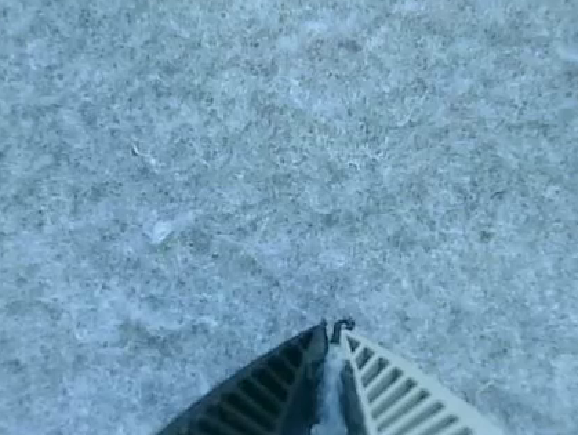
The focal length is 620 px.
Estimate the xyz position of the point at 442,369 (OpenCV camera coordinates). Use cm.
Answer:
(3.4, 3.3, 13.3)

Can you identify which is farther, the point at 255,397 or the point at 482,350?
the point at 482,350

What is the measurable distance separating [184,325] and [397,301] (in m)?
0.05

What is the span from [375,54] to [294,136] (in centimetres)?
2.7

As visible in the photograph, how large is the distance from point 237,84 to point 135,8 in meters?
0.04

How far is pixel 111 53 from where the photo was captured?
0.17 metres

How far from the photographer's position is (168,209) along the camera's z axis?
6.11 inches

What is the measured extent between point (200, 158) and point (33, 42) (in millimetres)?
58

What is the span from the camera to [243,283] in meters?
0.15

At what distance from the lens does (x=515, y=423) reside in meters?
0.13

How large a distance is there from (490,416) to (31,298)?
114mm

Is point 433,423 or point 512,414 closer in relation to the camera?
point 433,423

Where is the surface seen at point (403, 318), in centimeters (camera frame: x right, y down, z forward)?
(2.6, 2.3, 13.7)

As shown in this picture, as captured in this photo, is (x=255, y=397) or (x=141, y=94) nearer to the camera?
(x=255, y=397)

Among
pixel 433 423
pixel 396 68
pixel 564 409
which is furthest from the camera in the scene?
pixel 396 68

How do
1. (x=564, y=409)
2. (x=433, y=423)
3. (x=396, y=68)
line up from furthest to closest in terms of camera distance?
(x=396, y=68), (x=564, y=409), (x=433, y=423)

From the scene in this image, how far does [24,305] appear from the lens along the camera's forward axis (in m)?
0.16

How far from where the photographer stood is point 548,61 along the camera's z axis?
0.448 feet

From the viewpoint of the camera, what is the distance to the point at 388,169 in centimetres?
14.3

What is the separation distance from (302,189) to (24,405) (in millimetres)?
86

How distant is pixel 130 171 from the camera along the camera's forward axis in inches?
6.27

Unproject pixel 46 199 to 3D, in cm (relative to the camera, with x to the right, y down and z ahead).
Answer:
(-6.1, -0.4, 16.5)

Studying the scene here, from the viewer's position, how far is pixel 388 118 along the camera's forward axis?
0.474ft
